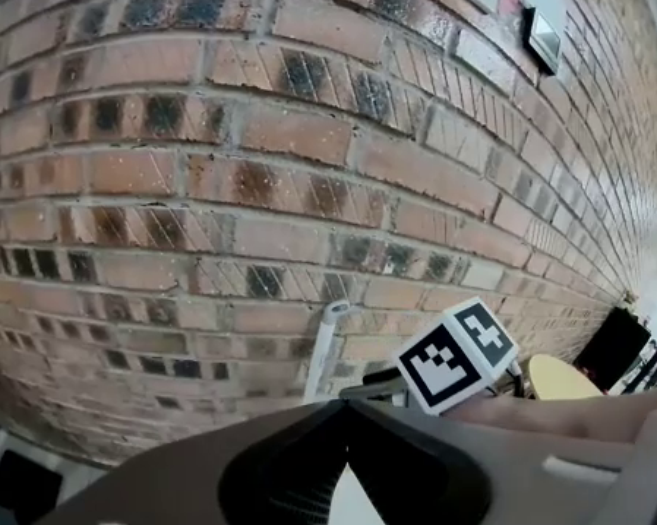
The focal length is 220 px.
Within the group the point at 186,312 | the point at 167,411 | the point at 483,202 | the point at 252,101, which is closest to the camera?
the point at 252,101

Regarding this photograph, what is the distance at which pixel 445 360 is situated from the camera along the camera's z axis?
0.490 ft

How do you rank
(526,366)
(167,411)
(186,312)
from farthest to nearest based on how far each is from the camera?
(526,366)
(167,411)
(186,312)

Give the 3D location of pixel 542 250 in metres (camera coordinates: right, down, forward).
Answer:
(0.486, -0.046, 0.384)

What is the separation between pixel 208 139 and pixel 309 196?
12.2 centimetres

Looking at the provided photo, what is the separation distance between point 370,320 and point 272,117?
31.2 centimetres

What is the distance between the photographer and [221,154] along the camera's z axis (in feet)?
0.70

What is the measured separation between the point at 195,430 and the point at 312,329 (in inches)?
16.04

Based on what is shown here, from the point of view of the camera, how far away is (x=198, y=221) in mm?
234

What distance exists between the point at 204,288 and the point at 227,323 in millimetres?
63

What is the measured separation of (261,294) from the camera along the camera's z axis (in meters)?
0.29

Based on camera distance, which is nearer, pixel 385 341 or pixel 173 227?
pixel 173 227

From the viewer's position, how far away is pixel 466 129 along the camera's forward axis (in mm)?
246

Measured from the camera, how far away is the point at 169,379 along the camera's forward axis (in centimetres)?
31.3

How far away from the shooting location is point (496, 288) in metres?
0.40

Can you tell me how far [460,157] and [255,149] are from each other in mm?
254

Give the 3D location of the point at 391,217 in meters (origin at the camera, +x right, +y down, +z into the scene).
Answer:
(0.081, -0.061, 0.282)

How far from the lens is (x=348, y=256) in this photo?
0.961 feet

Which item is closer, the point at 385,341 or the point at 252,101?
the point at 252,101

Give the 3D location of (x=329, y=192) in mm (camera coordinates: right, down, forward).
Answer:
(1, -81, 253)

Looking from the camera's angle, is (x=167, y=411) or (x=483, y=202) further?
(x=167, y=411)

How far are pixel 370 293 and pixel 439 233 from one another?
0.452 feet

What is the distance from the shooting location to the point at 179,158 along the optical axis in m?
0.20
